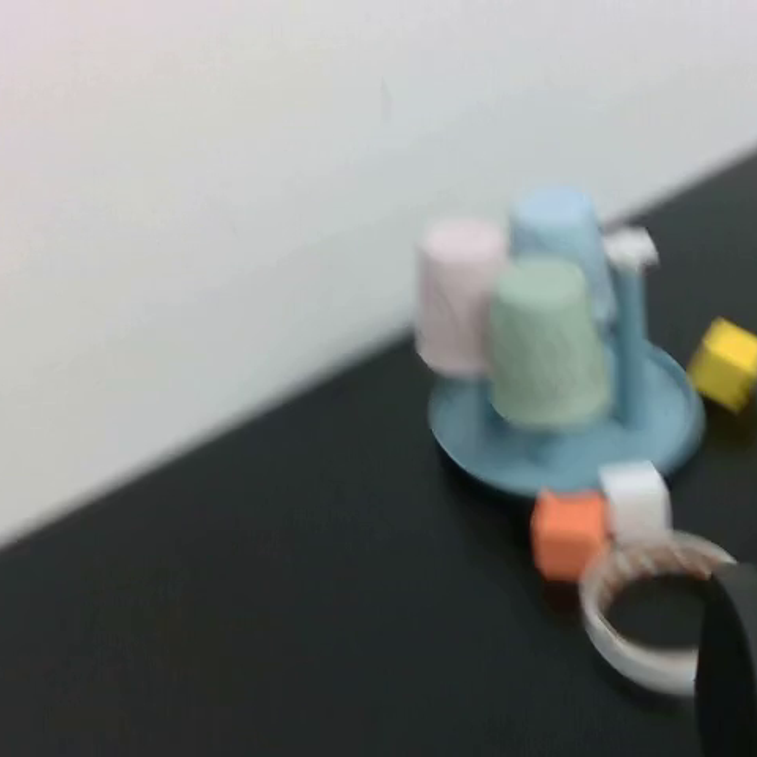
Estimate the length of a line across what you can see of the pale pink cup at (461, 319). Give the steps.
Actual span ~ 11.3 cm
Edges: (460, 377), (463, 218)
Span in the image = sqrt((463 - 460)**2 + (377 - 218)**2) = 159 px
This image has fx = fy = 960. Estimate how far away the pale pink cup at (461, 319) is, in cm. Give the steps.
Distance from the camera = focal length * actual span / span in the image = 960 * 11.3 / 159 = 68.2 cm
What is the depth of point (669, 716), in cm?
49.8
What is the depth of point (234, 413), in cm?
77.5
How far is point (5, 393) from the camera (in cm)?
64.8
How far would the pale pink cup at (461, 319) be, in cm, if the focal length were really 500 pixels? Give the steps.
Distance from the camera = focal length * actual span / span in the image = 500 * 11.3 / 159 = 35.5 cm
